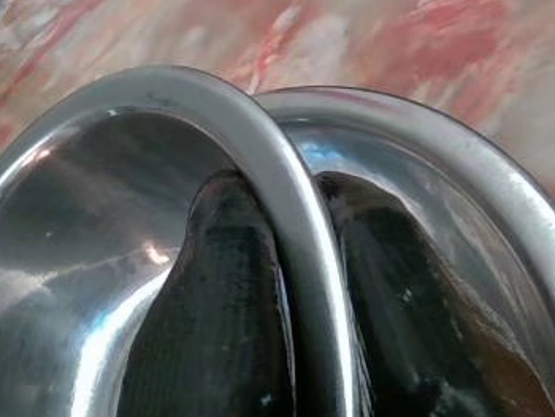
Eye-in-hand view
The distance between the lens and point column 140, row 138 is 12.1 cm.
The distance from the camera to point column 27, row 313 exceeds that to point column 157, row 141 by 3.3 cm.
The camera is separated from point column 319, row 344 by 6.9 cm.
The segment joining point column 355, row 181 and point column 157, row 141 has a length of 4.4 cm.
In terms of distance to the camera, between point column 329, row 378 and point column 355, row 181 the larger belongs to point column 355, row 181.
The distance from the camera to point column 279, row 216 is 7.8 cm.
